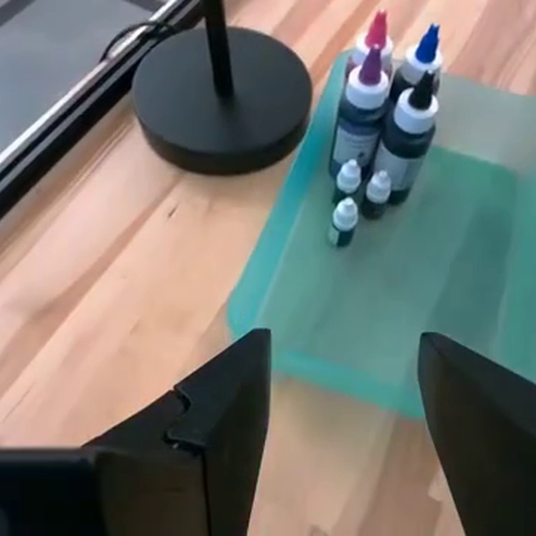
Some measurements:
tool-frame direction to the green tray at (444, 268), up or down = down
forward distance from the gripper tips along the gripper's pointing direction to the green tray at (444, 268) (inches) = 10
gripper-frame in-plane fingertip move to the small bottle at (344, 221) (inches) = right by 1, down by 1
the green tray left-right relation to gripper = right
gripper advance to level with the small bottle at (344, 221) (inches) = 10
